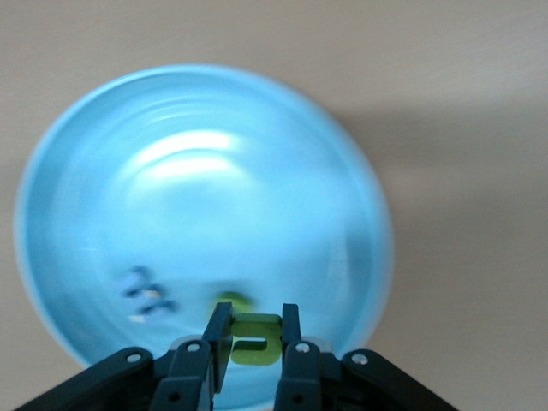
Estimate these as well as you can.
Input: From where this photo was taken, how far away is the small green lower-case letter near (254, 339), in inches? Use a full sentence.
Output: Relative to the camera, the small green lower-case letter near (254, 339) sits at a depth of 6.0 inches.
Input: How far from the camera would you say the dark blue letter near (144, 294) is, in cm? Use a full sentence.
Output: The depth of the dark blue letter near (144, 294) is 20.3 centimetres.
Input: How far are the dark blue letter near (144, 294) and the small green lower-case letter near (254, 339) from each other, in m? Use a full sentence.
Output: Measured point to point, the dark blue letter near (144, 294) and the small green lower-case letter near (254, 339) are 0.088 metres apart.
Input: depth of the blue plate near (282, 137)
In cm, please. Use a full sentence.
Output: The blue plate near (282, 137) appears at a camera distance of 17.8 centimetres.
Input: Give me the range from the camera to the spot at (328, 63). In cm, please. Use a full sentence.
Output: From where the picture was taken, the spot at (328, 63) is about 17.7 centimetres away.
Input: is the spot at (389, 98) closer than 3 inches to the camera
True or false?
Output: false
